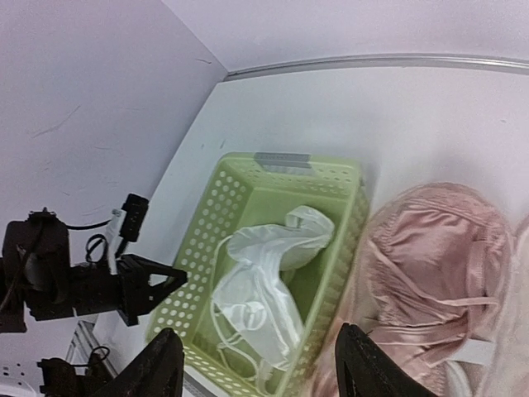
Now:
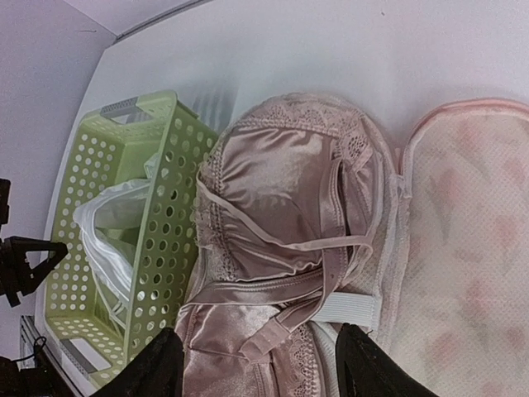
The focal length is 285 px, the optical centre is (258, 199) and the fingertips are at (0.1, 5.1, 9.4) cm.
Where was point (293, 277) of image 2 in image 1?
[442, 325]
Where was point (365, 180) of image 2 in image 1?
[498, 259]
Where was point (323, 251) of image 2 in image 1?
[469, 307]
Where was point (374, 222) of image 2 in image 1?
[498, 289]
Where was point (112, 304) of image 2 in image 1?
[227, 336]
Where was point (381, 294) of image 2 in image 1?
[496, 341]
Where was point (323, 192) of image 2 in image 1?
[472, 264]
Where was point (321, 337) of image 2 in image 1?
[449, 372]
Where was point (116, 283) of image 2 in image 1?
[277, 321]
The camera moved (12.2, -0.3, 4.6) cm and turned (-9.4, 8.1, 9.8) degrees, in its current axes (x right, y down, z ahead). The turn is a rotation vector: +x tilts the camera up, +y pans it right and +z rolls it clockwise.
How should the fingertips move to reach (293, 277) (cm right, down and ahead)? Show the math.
In image 1: (442, 325)
Lens distortion: too large to triangulate
Depth by eye ≈ 19.1 cm
Right of the camera ≈ 2.4 cm
Down from the camera ≈ 5.4 cm
From the fingertips = (right, down, depth) - fingertips = (2.4, 5.4, 19.1) - (0.1, 5.1, 9.4) = (2.3, 0.3, 9.7) cm
Between the fingers? no
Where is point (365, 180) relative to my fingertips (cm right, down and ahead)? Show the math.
In image 1: (498, 259)
Lens distortion: too large to triangulate
Depth by eye ≈ 18.3 cm
Right of the camera ≈ 7.2 cm
Down from the camera ≈ -1.3 cm
From the fingertips = (right, down, depth) - fingertips = (7.2, -1.3, 18.3) - (0.1, 5.1, 9.4) = (7.1, -6.4, 8.9) cm
Between the fingers? no
